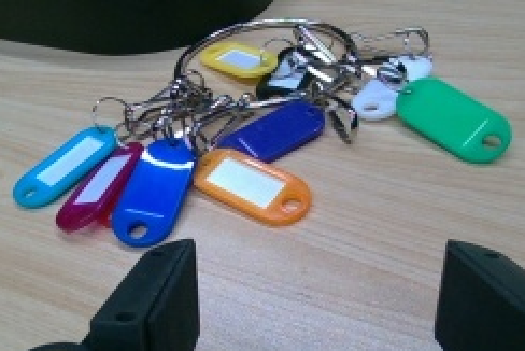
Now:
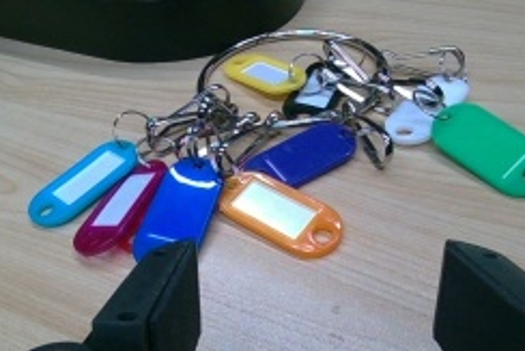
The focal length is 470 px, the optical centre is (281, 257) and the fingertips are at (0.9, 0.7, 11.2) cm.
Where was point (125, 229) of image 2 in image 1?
[104, 205]
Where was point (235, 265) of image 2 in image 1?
[208, 234]
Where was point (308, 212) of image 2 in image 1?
[278, 183]
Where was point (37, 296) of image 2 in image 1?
[21, 270]
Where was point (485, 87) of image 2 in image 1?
[449, 64]
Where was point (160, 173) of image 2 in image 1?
[137, 153]
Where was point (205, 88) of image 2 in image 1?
[181, 75]
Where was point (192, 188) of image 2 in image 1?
[168, 168]
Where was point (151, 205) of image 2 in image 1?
[129, 183]
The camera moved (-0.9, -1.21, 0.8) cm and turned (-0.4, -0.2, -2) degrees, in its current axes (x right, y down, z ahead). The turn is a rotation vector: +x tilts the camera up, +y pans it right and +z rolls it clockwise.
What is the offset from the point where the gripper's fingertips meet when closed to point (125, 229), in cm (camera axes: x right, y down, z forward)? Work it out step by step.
Same point in image 1: (104, 205)
Lens distortion: small
Corrected for the turn = (104, 205) rotated by (0.4, 0.2, 2) degrees = (108, 196)
Parallax in y = 196 - 229 = -33 px
Pixels from centre = 196 - 257 = -61 px
Depth = (focal length * move down - pixels from centre * move ahead) / parallax = (470 * (-1.21) - (-61) * 0.8) / (-33) = (-568.7 - (-48.8)) / (-33) = -519.9 / (-33) = 15.8 cm
Right of the camera = (x - centre x) * depth / focal length = (125 - 281) * 15.8 / 470 = -5.2 cm
Down from the camera = (y - centre y) * depth / focal length = (229 - 257) * 15.8 / 470 = -0.9 cm
From the fingertips = (right, down, depth) - fingertips = (-5.2, -0.9, 15.8) - (0.9, 0.7, 11.2) = (-6.1, -1.6, 4.6) cm
If I closed now, would that point be between the fingertips? no
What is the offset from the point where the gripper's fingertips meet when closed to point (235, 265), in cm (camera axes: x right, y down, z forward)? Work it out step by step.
Same point in image 1: (208, 234)
Lens distortion: small
Corrected for the turn = (208, 234) rotated by (0.4, 0.2, 2) degrees = (211, 228)
Parallax in y = 228 - 265 = -37 px
Pixels from centre = 228 - 257 = -29 px
Depth = (focal length * move down - pixels from centre * move ahead) / parallax = (470 * (-1.21) - (-29) * 0.8) / (-37) = (-568.7 - (-23.2)) / (-37) = -545.5 / (-37) = 14.7 cm
Right of the camera = (x - centre x) * depth / focal length = (235 - 281) * 14.7 / 470 = -1.4 cm
Down from the camera = (y - centre y) * depth / focal length = (265 - 257) * 14.7 / 470 = 0.3 cm
From the fingertips = (right, down, depth) - fingertips = (-1.4, 0.3, 14.7) - (0.9, 0.7, 11.2) = (-2.3, -0.4, 3.5) cm
If I closed now, would that point be between the fingertips? no
